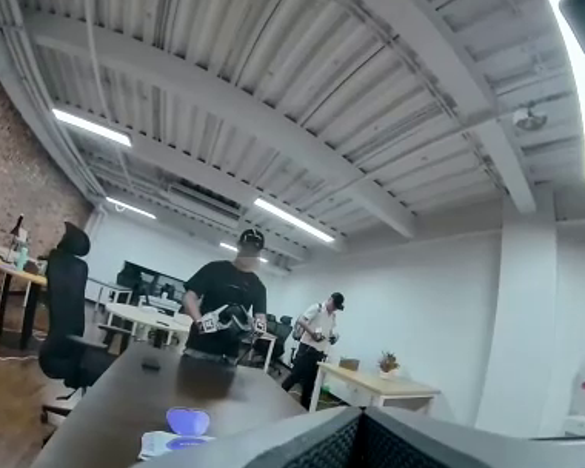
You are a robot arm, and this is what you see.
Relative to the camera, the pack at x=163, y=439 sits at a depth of 40.5 cm.
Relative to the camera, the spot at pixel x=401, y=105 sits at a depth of 183.1 cm.
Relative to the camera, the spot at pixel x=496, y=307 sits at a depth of 166.7 cm.
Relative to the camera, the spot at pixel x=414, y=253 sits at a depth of 293.4 cm.
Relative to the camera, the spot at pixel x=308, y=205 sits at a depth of 388.3 cm.
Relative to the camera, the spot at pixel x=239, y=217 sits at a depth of 481.5 cm.
